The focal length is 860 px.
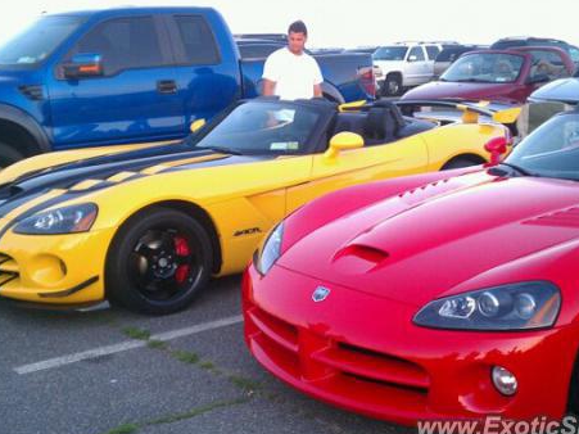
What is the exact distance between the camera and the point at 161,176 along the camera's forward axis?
506 centimetres

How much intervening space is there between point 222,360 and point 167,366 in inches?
10.9

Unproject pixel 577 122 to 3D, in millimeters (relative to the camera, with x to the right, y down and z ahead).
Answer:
(1596, -524, 4745)

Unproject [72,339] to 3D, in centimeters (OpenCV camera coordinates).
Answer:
(-116, 66, 466)

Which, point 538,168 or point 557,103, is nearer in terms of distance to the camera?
point 538,168

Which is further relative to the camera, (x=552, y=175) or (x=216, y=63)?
(x=216, y=63)

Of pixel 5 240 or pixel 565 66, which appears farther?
pixel 565 66

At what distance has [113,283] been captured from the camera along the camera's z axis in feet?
15.7

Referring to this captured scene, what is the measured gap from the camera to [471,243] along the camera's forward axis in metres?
3.53

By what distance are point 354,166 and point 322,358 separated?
8.59 ft

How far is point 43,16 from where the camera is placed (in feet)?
26.4

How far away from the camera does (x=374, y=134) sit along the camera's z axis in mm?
6071

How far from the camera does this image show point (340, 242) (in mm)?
3845

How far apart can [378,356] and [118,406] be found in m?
1.24

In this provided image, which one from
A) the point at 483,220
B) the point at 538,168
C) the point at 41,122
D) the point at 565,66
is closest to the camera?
the point at 483,220

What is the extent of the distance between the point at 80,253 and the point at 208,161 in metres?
1.18

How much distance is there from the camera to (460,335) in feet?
10.1

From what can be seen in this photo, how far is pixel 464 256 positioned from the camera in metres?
3.43

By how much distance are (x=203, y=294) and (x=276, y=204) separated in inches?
28.5

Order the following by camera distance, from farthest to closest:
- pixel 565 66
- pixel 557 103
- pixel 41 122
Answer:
pixel 565 66
pixel 557 103
pixel 41 122

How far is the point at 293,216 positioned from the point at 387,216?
21.5 inches

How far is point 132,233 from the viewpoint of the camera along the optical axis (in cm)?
481

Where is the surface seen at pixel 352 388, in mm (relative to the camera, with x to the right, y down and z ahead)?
(240, 653, 3280)
